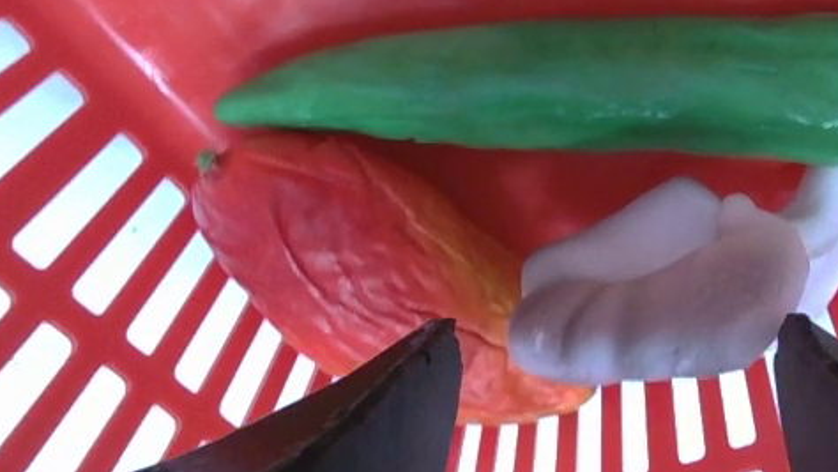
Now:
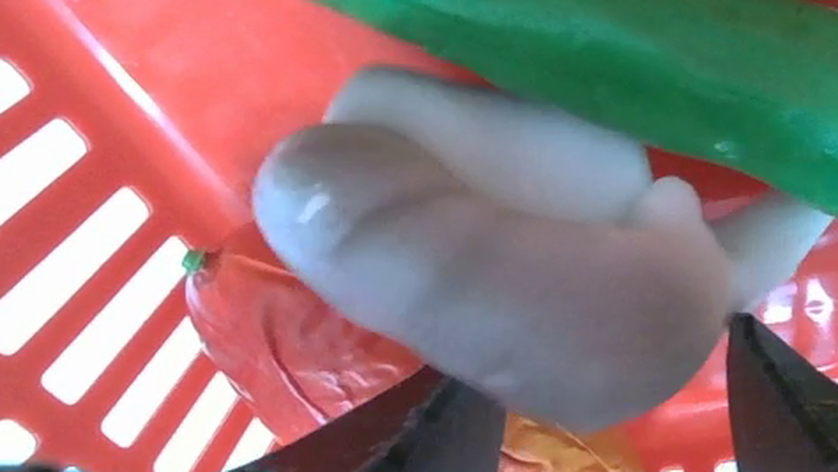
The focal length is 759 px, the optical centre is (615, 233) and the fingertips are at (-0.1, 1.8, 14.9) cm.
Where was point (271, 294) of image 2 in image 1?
[277, 184]
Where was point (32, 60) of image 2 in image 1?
[29, 23]
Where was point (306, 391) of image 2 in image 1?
[307, 267]
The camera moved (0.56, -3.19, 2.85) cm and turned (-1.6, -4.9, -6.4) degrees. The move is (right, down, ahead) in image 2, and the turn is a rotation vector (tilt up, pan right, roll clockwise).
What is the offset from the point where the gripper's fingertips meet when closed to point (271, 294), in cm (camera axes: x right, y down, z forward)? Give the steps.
Same point in image 1: (277, 184)
Lens distortion: small
Corrected for the turn = (277, 184) rotated by (1.6, 4.9, 6.4) degrees = (360, 132)
Parallax in y = 132 − 294 = -162 px
Pixels from centre = 132 − 233 = -101 px
Depth = (focal length × move down − pixels from centre × move ahead) ÷ parallax = (759 × (-3.19) − (-101) × 2.85) ÷ (-162) = (-2421.21 − (-287.85)) ÷ (-162) = -2133.36 ÷ (-162) = 13.2 cm
Right of the camera = (x − centre x) × depth ÷ focal length = (271 − 615) × 13.2 ÷ 759 = -6.0 cm
Down from the camera = (y − centre y) × depth ÷ focal length = (294 − 233) × 13.2 ÷ 759 = 1.1 cm
From the fingertips = (right, down, depth) − fingertips = (-6.0, 1.1, 13.2) − (-0.1, 1.8, 14.9) = (-5.9, -0.7, -1.7) cm
Would the fingertips close on that exact spot? no
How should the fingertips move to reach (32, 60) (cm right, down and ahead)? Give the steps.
Same point in image 1: (29, 23)
Lens distortion: small
Corrected for the turn = (29, 23) rotated by (1.6, 4.9, 6.4) degrees = (148, -45)
Parallax in x = 148 − 32 = 116 px
Pixels from centre = 148 − 615 = -467 px
Depth = (focal length × move right − pixels from centre × move ahead) ÷ parallax = (759 × 0.56 − (-467) × 2.85) ÷ 116 = (425.04 − (-1330.95)) ÷ 116 = 1755.99 ÷ 116 = 15.1 cm
Right of the camera = (x − centre x) × depth ÷ focal length = (32 − 615) × 15.1 ÷ 759 = -11.6 cm
Down from the camera = (y − centre y) × depth ÷ focal length = (60 − 233) × 15.1 ÷ 759 = -3.4 cm
From the fingertips = (right, down, depth) − fingertips = (-11.6, -3.4, 15.1) − (-0.1, 1.8, 14.9) = (-11.5, -5.2, 0.2) cm
Would the fingertips close on that exact spot? no
